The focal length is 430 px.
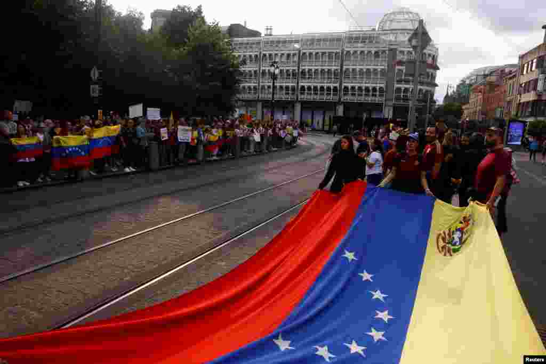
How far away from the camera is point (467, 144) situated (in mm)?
9977

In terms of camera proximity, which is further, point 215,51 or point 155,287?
point 215,51

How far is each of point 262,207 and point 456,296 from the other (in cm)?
698

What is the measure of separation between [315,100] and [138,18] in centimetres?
4466

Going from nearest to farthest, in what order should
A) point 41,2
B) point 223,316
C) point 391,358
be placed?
1. point 391,358
2. point 223,316
3. point 41,2

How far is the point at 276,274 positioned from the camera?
520 centimetres

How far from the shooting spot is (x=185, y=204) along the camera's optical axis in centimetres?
1095

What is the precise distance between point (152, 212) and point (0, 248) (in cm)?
335

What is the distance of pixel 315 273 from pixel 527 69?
75486 mm

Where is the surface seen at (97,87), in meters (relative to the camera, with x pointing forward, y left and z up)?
(17.64, 7.20, 3.87)

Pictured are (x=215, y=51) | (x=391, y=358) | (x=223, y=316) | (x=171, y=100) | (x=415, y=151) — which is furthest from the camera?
(x=215, y=51)

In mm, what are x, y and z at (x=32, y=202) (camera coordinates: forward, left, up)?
(10430, 5834, -504)

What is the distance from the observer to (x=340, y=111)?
74938 mm

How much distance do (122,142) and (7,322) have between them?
12095 millimetres

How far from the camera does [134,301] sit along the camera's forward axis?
205 inches

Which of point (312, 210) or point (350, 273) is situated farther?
point (312, 210)

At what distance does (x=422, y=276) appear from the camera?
4.93m

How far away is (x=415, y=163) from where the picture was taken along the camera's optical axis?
7.05 m

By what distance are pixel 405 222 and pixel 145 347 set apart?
354 centimetres

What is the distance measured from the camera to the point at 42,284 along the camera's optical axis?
18.6 feet

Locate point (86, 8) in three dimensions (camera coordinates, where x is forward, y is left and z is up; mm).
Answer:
(27578, 11975, 11104)

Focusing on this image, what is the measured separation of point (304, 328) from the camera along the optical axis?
166 inches
